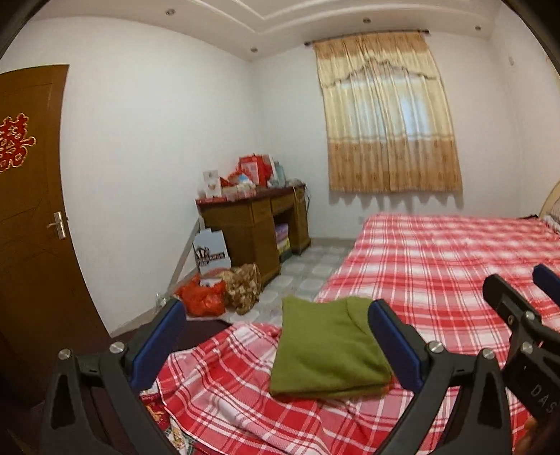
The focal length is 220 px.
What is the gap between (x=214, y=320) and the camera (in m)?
0.493

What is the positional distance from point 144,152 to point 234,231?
0.962 m

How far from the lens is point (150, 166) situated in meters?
1.386

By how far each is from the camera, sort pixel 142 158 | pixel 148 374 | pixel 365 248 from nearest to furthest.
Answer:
pixel 148 374 < pixel 365 248 < pixel 142 158

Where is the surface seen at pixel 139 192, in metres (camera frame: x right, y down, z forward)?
(-1.001, -0.263, 1.317)

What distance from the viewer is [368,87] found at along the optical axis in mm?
1863

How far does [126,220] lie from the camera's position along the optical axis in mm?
1230

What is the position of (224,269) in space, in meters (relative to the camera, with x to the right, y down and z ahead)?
(-0.455, 0.346, 1.745)

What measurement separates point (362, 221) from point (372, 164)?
2.137 ft

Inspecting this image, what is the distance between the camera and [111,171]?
3.606 ft

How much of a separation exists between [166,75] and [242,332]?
2041mm

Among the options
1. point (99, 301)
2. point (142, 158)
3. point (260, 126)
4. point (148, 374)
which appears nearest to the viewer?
point (148, 374)

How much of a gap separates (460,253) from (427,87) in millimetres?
1967

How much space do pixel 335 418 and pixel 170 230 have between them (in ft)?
5.487

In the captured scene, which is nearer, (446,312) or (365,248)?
(446,312)

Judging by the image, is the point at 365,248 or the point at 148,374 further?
the point at 365,248

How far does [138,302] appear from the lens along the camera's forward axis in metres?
1.292

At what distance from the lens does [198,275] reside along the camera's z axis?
174.8 cm

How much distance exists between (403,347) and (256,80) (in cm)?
318.3

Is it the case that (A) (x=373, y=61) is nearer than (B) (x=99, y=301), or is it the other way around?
(B) (x=99, y=301)

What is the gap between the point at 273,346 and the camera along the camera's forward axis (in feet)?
1.250

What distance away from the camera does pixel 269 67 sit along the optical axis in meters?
2.350

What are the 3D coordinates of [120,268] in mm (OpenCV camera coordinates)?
(-1081, 265, 1180)
